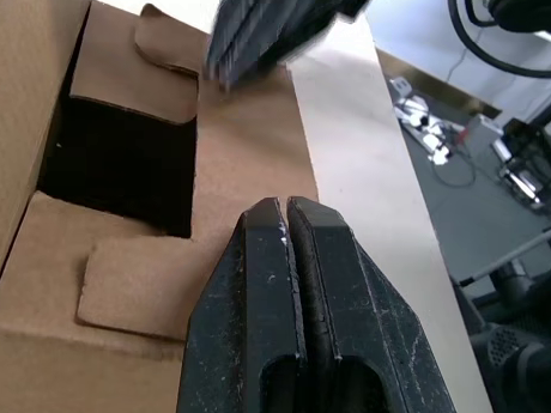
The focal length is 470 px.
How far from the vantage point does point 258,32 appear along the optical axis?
12.4 centimetres

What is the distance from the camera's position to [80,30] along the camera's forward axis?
0.401 feet

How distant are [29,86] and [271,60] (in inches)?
2.62

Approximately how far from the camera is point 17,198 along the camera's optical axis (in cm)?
8.5

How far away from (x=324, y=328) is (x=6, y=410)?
0.07 meters

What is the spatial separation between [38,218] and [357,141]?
213mm

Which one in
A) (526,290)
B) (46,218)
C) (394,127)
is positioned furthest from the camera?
(526,290)

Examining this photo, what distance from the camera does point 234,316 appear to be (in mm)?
65

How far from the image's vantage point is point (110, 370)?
8.4 cm

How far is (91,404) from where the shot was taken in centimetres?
9.4

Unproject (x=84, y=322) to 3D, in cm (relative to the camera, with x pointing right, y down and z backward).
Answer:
(-3.1, 1.9, -7.7)

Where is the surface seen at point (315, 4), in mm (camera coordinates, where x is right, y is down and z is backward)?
(11, -54, -125)

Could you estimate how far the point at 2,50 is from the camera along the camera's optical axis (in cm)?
6.9

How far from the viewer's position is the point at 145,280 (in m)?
0.08

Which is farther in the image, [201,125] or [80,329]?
[201,125]

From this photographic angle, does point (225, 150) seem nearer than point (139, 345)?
No

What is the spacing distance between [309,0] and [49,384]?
109 mm

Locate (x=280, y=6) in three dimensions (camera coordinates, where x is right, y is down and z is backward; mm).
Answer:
(1, -53, -123)

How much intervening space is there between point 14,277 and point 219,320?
0.04 meters

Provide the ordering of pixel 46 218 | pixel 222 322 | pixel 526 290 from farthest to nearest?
pixel 526 290, pixel 46 218, pixel 222 322

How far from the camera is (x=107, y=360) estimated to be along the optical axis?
8.1 centimetres

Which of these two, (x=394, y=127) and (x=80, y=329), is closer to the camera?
(x=80, y=329)
